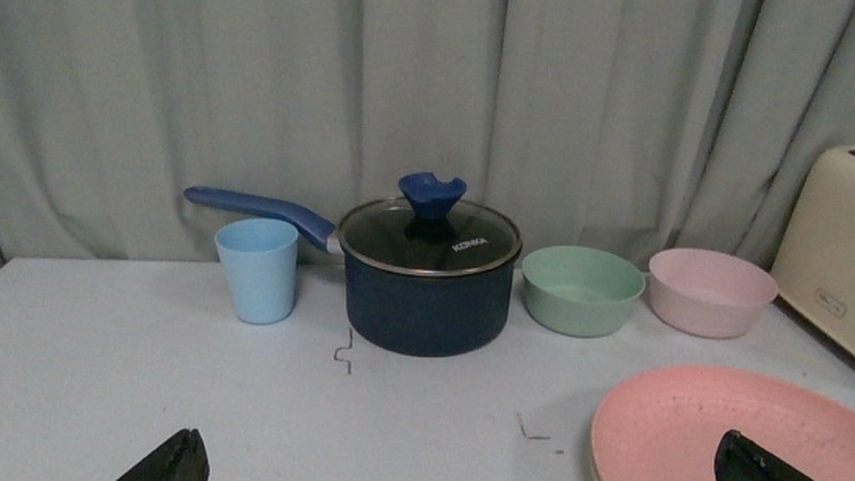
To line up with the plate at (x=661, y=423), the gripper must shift right.
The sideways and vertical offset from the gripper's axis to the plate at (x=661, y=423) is 7.7 in right and 9.6 in down.
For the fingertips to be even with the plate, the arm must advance 11.1 in.
